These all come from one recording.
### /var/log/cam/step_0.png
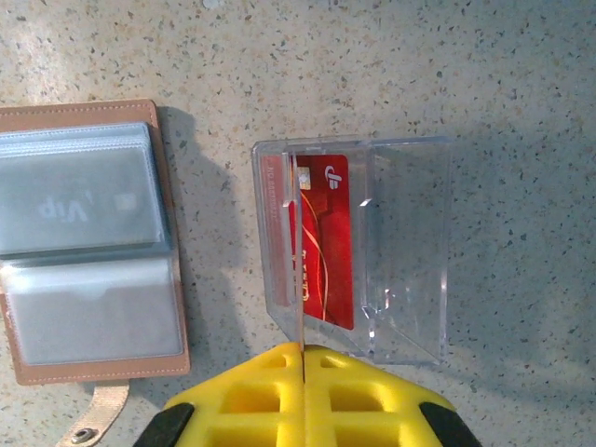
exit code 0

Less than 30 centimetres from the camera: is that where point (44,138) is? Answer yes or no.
Yes
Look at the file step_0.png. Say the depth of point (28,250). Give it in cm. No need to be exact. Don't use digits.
Twenty centimetres
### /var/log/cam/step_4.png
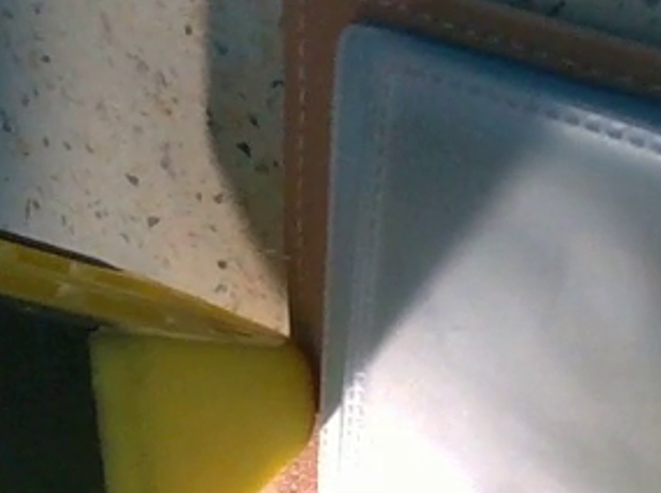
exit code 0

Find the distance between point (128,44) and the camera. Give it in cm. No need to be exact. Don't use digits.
Fifteen centimetres
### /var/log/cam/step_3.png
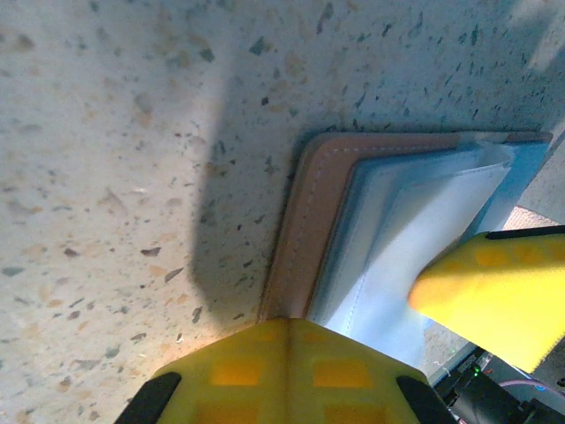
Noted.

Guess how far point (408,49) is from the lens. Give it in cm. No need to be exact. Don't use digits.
Seven centimetres
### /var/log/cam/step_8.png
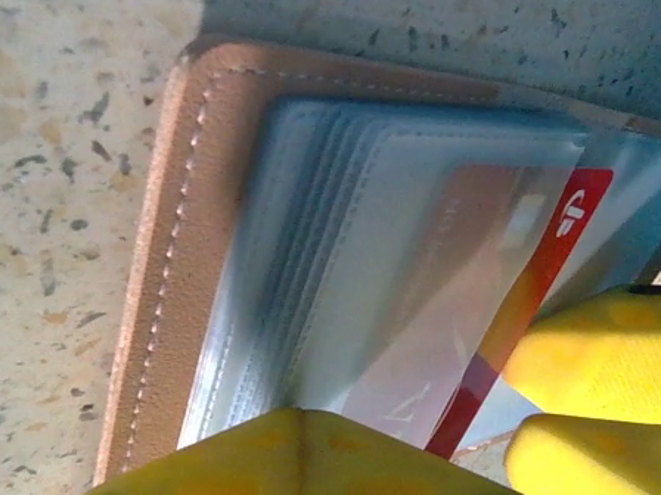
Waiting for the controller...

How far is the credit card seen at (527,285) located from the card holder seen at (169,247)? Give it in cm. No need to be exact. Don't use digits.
Eight centimetres
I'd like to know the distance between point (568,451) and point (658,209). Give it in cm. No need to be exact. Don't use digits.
Eight centimetres
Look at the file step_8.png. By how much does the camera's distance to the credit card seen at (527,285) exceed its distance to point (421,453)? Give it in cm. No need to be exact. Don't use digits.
Five centimetres
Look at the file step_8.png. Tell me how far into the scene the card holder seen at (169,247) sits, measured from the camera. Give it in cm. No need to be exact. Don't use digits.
Seven centimetres
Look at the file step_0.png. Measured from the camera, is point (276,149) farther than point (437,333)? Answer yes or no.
No
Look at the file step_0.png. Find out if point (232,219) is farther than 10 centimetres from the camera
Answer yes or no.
Yes
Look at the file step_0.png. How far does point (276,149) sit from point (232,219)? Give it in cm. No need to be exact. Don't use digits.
Five centimetres
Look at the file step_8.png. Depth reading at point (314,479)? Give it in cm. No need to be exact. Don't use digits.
Seven centimetres
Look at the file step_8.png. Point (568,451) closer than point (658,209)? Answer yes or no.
Yes
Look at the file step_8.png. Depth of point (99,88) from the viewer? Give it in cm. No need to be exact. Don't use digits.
Six centimetres
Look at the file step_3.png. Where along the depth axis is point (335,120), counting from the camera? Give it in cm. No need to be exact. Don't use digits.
Seven centimetres
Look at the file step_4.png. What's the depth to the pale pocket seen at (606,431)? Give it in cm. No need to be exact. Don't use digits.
Nine centimetres
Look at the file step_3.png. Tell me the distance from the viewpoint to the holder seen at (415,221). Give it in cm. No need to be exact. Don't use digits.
Ten centimetres
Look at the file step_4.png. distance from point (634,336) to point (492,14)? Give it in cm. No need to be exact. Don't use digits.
Four centimetres
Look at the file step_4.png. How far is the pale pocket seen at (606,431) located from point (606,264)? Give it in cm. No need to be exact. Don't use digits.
Two centimetres
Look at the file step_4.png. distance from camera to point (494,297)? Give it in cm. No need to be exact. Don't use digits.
Ten centimetres
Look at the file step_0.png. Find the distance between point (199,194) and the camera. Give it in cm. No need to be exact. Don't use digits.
Twenty-one centimetres
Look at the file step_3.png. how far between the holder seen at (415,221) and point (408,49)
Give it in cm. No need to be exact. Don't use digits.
Five centimetres
